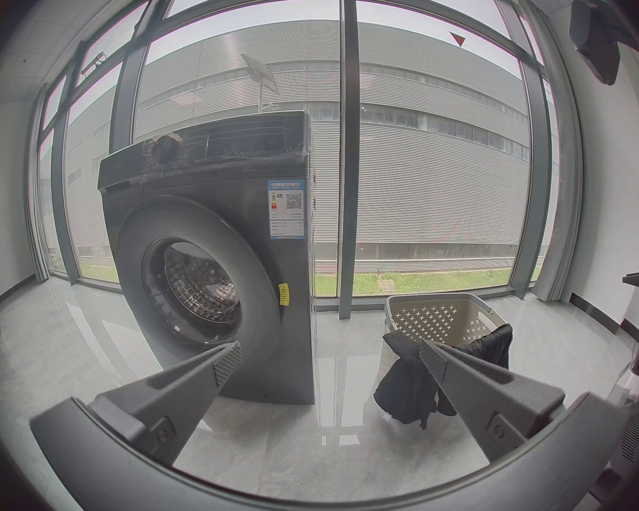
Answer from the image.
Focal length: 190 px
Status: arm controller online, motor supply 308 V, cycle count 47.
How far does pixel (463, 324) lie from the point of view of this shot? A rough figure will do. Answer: Around 0.59 metres
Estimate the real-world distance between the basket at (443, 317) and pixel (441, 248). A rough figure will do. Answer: Around 0.59 metres
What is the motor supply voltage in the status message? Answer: The motor supply is 308 V.
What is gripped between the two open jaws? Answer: Nothing is gripped between the jaws.
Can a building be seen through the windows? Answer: Yes, it can.
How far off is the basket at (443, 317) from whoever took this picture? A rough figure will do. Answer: Around 0.62 metres
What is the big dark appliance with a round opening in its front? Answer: It is a washing machine.
